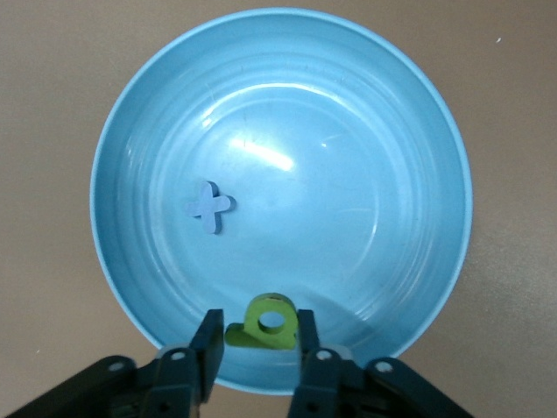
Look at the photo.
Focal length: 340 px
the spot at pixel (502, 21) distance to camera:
17.7 centimetres
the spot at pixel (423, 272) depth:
17.3 centimetres
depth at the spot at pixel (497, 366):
18.7 centimetres
